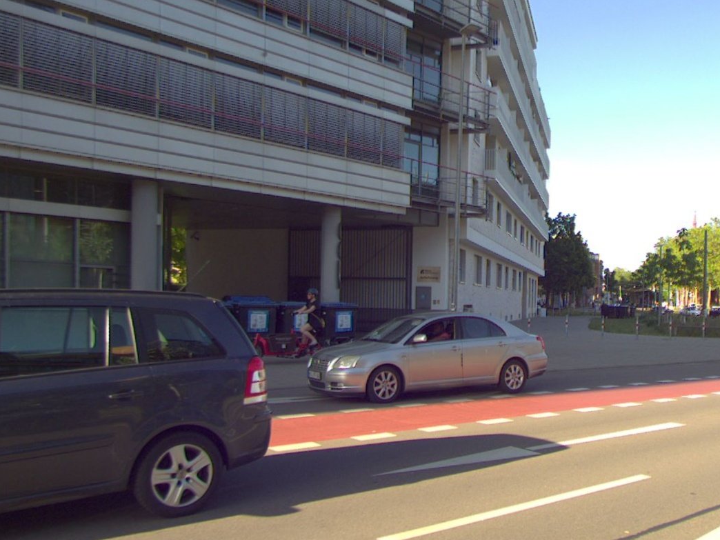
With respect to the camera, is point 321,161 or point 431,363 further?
point 321,161

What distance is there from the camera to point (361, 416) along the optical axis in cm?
949

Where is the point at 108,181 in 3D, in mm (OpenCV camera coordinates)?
(-6325, -2170, 18733)

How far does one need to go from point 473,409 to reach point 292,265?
20568mm

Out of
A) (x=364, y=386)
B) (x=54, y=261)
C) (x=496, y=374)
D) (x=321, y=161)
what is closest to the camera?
(x=364, y=386)

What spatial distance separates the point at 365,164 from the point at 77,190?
8.44m

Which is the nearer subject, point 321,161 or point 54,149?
point 54,149

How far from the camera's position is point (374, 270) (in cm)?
2844

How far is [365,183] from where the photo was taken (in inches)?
885

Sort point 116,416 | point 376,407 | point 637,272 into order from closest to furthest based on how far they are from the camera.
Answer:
point 116,416 < point 376,407 < point 637,272

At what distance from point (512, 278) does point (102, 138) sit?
32504mm

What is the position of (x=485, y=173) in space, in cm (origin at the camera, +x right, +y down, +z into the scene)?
(490, -361, 2628)

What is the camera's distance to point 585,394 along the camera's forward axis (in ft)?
38.3

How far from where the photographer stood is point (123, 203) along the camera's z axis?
19.0 m

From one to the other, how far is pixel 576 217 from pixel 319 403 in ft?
233

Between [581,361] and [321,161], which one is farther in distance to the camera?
[321,161]

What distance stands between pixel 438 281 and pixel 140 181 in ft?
41.4

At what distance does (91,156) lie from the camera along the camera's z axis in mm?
17293

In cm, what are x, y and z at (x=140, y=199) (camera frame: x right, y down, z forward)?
(-547, -169, 1842)

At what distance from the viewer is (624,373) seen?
15.5 m

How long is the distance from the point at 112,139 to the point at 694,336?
935 inches

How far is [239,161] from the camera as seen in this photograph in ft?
64.4

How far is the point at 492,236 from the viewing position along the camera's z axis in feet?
108
